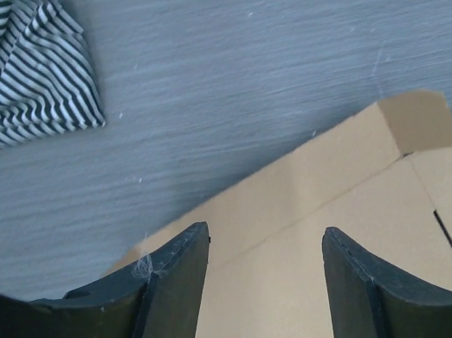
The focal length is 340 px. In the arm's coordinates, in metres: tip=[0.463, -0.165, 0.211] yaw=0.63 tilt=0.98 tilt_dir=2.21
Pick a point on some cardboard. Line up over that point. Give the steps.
Cardboard: at (442, 200)
Spot straight below the gripper: (266, 225)
Offset right in the image ~ 0.167 m
Offset up in the image ~ 0.024 m
Image right, in the arm's axes = (cos(yaw), sin(yaw)) = (cos(0.63), sin(0.63)) = (0.808, 0.589)
Image up, in the arm's axes = (-sin(yaw), cos(yaw)) = (-0.589, 0.808)
Move = offset right * image right + offset up * image up = 0.167 * (0.808, 0.589) + 0.024 * (-0.589, 0.808) = (0.121, 0.118) m
Goal = tip + move = (0.463, -0.165) + (0.121, 0.118) = (0.584, -0.047) m
Length of the move = sqrt(0.121**2 + 0.118**2) = 0.169 m
Lined up before the move (within 0.02 m)? 0.169 >= 0.02, so no
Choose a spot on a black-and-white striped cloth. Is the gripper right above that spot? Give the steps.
Black-and-white striped cloth: at (44, 95)
Spot straight below the gripper: (266, 225)
Offset right in the image ~ -0.220 m
Offset up in the image ~ 0.126 m
Image right, in the arm's axes = (cos(yaw), sin(yaw)) = (cos(0.63), sin(0.63)) = (0.808, 0.589)
Image up, in the arm's axes = (-sin(yaw), cos(yaw)) = (-0.589, 0.808)
Move = offset right * image right + offset up * image up = -0.220 * (0.808, 0.589) + 0.126 * (-0.589, 0.808) = (-0.252, -0.028) m
Goal = tip + move = (0.463, -0.165) + (-0.252, -0.028) = (0.211, -0.193) m
Length of the move = sqrt((-0.252)**2 + (-0.028)**2) = 0.254 m
Lined up (within 0.02 m)? 0.254 >= 0.02, so no
